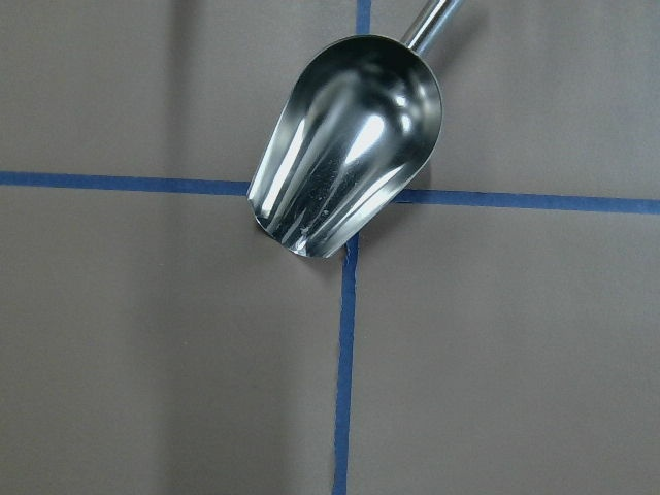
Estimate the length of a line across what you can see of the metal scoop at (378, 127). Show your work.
Real size ≈ 9.8 cm
Endpoints: (294, 85), (432, 154)
Apparent size = sqrt((432 - 294)^2 + (154 - 85)^2) = 154 px
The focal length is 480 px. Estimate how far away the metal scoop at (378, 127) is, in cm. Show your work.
Depth = focal length * real size / apparent size = 480 * 9.8 / 154 = 30.5 cm
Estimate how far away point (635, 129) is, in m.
0.335
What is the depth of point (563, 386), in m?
0.330
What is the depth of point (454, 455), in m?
0.330
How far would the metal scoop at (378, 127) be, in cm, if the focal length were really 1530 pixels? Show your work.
Depth = focal length * real size / apparent size = 1530 * 9.8 / 154 = 97.4 cm
